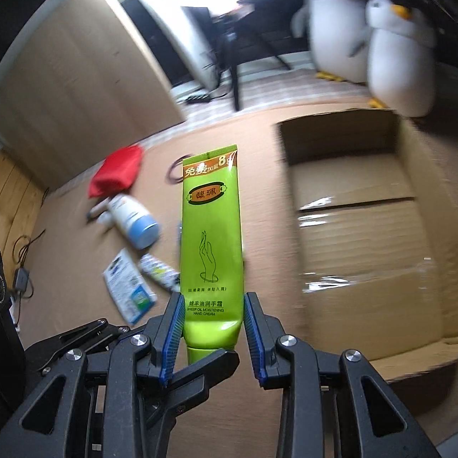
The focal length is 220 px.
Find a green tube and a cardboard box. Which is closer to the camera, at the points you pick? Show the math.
Green tube: at (210, 250), depth ≈ 12.7 cm
Cardboard box: at (388, 288), depth ≈ 15.9 cm
Compare the depths: 12.7 < 15.9
Closer to the camera: green tube
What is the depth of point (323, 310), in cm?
18.2
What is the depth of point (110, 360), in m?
0.065
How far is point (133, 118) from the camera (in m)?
0.398
